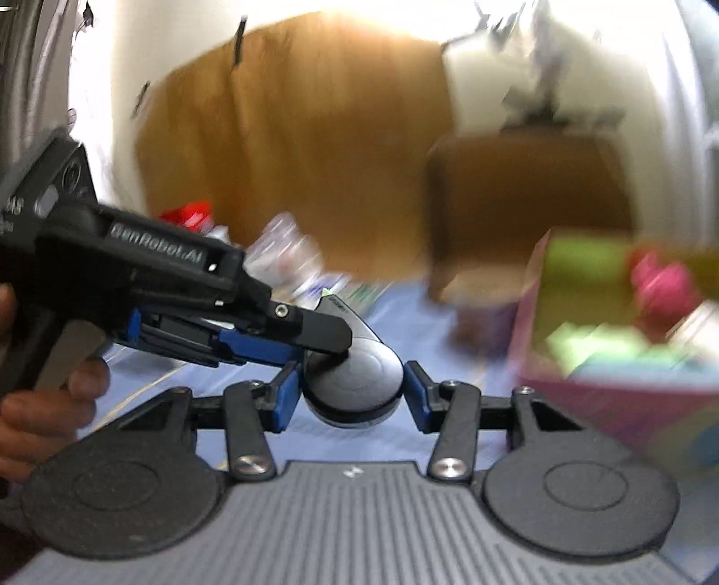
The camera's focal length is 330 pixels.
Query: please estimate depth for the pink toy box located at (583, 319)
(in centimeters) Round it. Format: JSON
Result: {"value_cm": 31}
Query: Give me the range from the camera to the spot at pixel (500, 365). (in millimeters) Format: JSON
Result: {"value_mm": 270}
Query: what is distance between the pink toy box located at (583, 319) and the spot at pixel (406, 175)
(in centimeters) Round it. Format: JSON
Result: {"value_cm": 38}
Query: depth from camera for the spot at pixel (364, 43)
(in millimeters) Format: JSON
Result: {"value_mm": 483}
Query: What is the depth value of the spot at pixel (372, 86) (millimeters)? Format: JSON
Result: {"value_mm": 511}
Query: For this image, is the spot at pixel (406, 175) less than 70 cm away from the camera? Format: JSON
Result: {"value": true}
